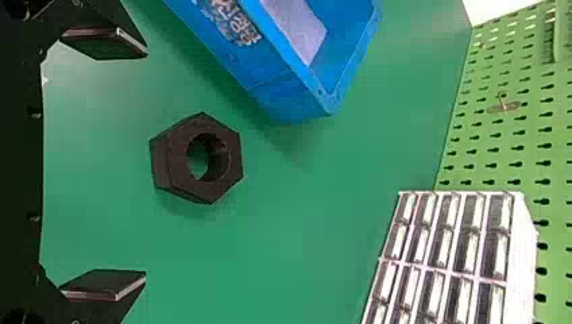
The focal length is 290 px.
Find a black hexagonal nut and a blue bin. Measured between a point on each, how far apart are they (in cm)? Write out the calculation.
Black hexagonal nut: pixel (198, 127), depth ≈ 29.9 cm
Blue bin: pixel (289, 43), depth ≈ 31.5 cm
Gap in the image plane ≈ 13.1 cm
Depth gap = 31.5 - 29.9 = 1.6 cm
Total distance = sqrt(gap in the image plane^2 + depth gap^2) = sqrt(13.1^2 + 1.6^2) = 13.2 cm
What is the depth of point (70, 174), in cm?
26.3
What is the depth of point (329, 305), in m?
0.49
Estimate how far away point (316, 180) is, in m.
0.48
